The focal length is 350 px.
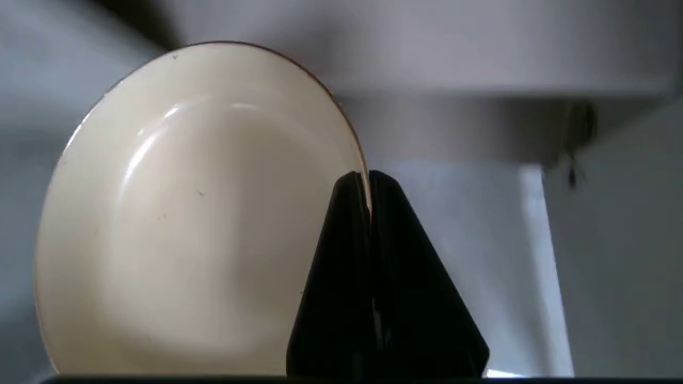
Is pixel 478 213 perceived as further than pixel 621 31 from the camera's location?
Yes

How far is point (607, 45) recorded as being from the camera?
0.261 m

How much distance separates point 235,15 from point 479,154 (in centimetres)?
38.0

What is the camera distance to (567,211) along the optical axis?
0.419 metres

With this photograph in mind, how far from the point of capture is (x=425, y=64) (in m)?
0.300

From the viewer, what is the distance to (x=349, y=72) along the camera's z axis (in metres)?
0.319

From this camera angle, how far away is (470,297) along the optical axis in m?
0.604

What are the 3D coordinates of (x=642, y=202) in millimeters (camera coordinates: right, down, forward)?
(239, 10, 274)

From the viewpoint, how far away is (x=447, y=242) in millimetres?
617

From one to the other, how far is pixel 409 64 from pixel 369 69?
0.115ft

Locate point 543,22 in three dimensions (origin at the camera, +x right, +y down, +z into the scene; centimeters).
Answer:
(16.3, -13.4, 27.9)

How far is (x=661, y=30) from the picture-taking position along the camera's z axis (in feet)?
0.831

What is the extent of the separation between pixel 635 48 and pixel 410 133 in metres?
0.320

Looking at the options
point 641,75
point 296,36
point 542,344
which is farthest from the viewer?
point 542,344

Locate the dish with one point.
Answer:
[192, 213]

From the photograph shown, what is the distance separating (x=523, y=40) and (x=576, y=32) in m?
0.038

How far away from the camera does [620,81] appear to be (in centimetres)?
25.3

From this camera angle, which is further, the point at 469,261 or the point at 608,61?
the point at 469,261
